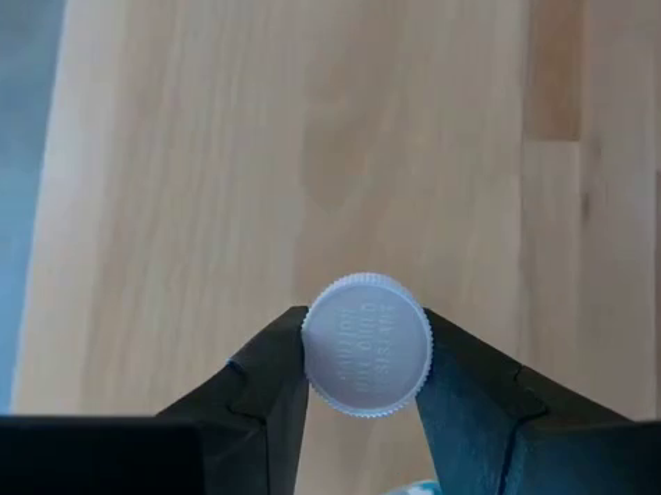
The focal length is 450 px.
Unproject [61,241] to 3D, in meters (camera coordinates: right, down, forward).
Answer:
(-0.112, -0.003, 0.186)

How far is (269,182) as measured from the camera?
0.567 ft

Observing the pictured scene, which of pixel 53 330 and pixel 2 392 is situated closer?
pixel 53 330

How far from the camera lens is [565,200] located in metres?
0.295

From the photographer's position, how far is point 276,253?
0.169 m

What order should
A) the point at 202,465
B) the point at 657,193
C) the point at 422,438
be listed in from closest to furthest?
the point at 202,465, the point at 422,438, the point at 657,193

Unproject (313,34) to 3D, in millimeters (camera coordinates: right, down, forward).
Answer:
(-7, -84, 177)

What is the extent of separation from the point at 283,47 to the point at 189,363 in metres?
0.128

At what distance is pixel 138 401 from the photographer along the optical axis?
171mm

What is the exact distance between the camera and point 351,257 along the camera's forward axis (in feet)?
0.538

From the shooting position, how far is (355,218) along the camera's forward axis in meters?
0.165

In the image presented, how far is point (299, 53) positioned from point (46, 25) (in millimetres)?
1579

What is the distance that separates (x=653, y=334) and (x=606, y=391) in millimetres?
46

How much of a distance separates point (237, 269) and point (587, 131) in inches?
10.08

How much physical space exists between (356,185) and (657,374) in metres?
0.240

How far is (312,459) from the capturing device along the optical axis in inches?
6.17

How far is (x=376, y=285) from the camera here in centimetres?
9.1

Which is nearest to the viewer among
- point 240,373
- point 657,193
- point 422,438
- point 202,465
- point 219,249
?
point 202,465

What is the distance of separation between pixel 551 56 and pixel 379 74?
0.202 meters

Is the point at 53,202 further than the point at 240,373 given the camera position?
Yes

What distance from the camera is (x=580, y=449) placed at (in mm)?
48

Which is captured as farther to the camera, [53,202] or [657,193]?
[657,193]

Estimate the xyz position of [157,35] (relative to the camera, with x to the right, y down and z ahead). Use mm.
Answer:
(-73, -90, 189)
